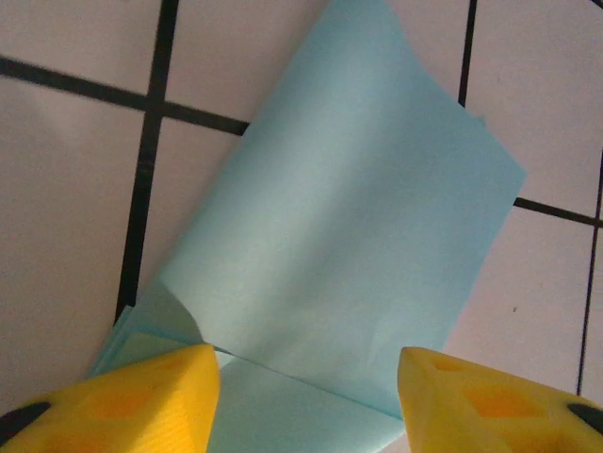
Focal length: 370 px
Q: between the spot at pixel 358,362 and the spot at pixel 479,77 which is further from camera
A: I think the spot at pixel 479,77.
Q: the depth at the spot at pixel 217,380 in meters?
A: Somewhere near 0.095 metres.
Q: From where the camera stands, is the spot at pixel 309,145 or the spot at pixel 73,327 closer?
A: the spot at pixel 73,327
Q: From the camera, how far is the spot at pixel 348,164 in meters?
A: Maybe 0.110 metres.
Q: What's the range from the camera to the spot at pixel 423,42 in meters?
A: It's roughly 0.122 metres from the lens.
